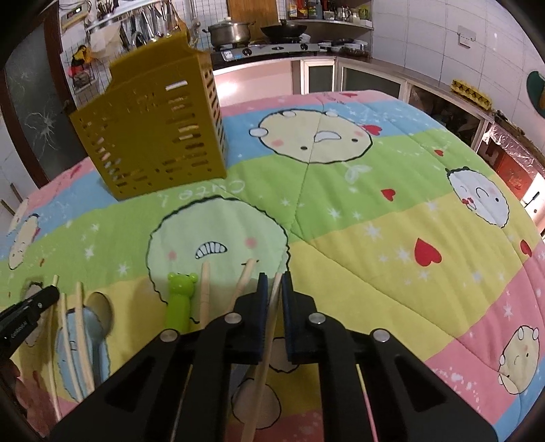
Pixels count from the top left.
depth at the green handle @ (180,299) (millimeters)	125
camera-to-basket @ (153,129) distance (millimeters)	161
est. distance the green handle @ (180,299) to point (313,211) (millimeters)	122
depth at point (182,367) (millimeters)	61
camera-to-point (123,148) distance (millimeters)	166
